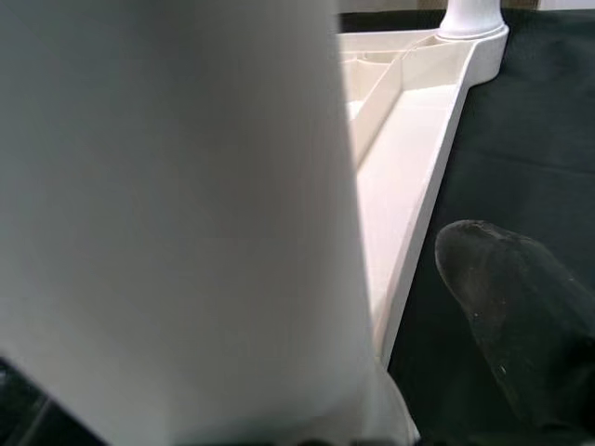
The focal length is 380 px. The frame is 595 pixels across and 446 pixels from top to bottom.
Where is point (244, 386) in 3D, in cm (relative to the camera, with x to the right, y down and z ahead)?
(-0.9, 2.9, 6.5)

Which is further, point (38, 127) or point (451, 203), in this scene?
point (451, 203)

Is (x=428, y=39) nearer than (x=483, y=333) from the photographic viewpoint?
No

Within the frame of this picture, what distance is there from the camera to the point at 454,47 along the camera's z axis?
31.0cm

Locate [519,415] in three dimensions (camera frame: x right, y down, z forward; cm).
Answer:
(4.1, 3.7, 7.0)

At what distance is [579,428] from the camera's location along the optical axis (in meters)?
0.060

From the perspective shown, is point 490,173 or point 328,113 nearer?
point 328,113

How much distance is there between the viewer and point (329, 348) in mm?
68

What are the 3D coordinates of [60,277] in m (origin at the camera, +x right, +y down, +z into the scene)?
(-0.033, 0.008, 0.052)

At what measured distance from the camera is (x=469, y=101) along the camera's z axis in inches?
12.00

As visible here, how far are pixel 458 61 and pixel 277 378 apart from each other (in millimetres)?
325

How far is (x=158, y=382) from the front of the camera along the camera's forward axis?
62 millimetres

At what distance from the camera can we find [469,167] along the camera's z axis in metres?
0.243

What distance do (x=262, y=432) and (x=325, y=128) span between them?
0.056 metres

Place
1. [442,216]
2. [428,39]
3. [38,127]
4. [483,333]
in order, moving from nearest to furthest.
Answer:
[38,127] < [483,333] < [442,216] < [428,39]

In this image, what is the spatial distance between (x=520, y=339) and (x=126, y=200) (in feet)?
0.229

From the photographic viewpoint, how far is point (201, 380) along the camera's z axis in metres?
0.063

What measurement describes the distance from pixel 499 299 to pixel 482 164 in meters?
0.197

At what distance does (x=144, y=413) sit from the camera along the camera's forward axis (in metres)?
0.064

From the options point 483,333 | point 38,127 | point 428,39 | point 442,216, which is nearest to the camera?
point 38,127

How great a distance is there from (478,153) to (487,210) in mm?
63

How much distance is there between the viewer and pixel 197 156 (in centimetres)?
4.9

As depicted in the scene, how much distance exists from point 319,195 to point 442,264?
0.055 meters
